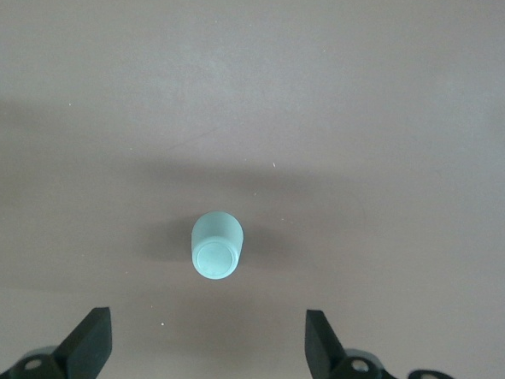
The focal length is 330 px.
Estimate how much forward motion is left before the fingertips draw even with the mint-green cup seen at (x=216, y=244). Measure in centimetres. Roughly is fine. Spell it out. twenty-three centimetres
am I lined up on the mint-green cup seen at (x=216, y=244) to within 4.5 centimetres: yep
